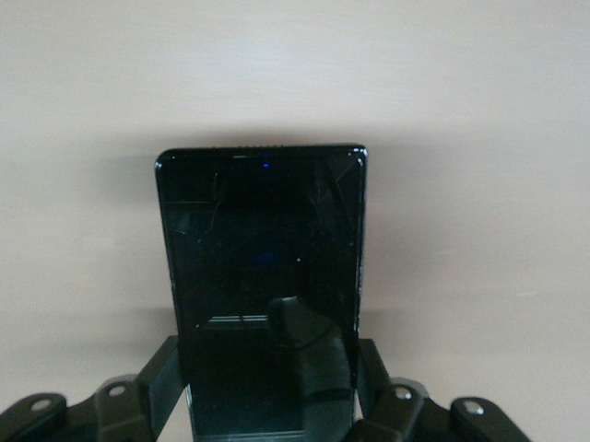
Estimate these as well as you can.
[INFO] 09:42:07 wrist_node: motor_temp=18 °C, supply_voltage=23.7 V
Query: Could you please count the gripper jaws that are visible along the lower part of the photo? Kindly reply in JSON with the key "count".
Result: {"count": 2}
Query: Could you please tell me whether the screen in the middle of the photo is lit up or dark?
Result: The screen is dark.
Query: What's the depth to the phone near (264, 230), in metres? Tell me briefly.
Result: The phone near (264, 230) sits about 0.125 m away.
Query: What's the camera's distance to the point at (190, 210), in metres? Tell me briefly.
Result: About 0.122 m.
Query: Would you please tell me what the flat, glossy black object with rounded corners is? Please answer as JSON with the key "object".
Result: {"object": "phone"}
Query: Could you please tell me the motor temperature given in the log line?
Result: The motor temperature in the log line is 18 °C.
